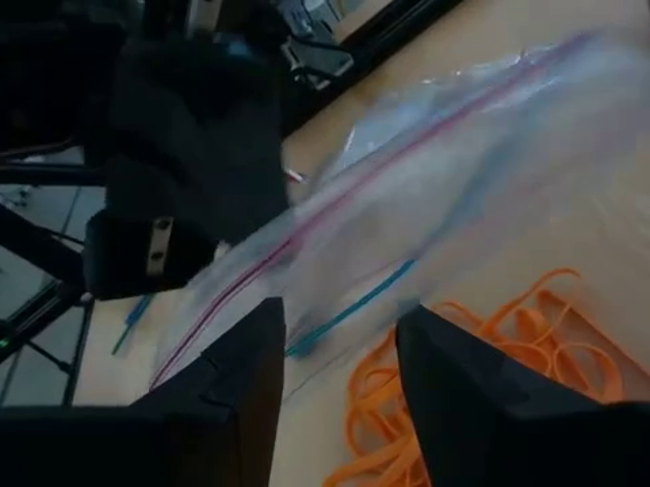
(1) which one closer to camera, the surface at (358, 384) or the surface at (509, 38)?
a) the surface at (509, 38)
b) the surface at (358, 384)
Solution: b
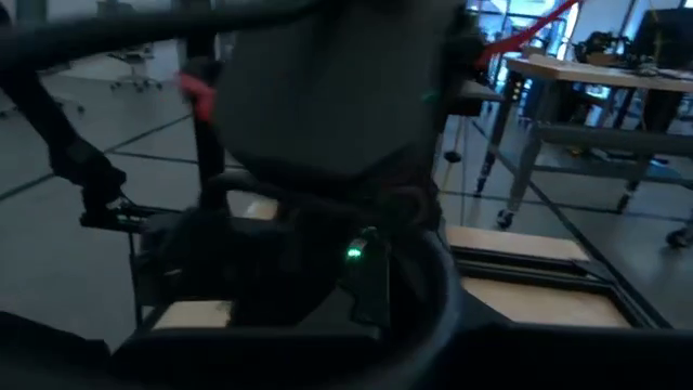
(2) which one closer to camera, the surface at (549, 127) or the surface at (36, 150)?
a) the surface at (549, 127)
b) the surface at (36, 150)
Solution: a
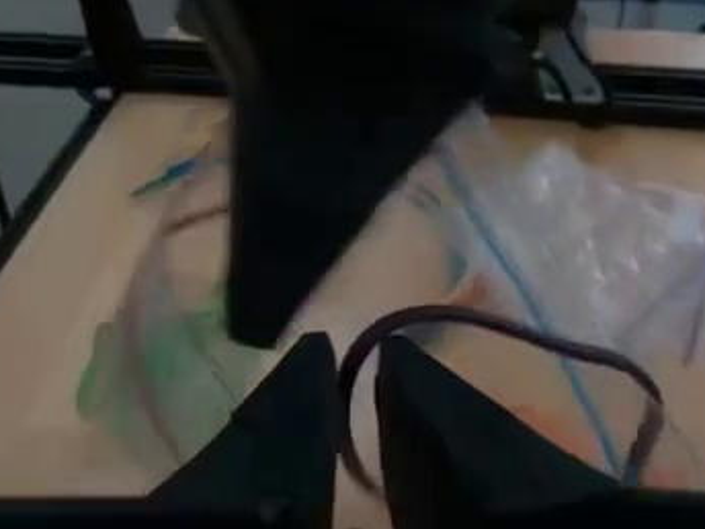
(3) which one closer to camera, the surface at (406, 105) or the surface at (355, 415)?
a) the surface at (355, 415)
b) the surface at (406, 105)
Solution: b
